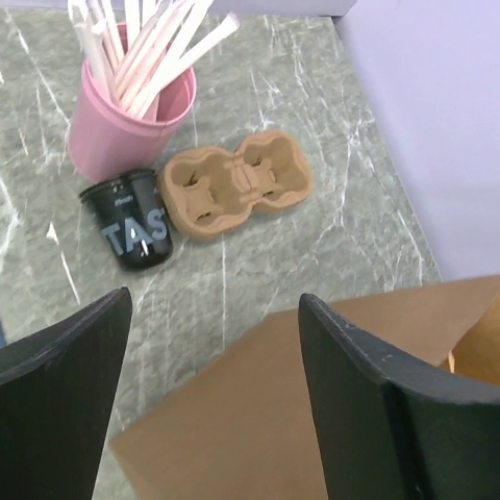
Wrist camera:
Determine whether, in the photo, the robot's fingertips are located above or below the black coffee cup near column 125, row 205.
Below.
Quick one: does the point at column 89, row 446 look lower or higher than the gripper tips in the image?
Lower.
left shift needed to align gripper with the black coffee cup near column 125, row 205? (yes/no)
Yes.
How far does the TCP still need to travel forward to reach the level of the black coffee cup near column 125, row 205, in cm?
22.2 cm.
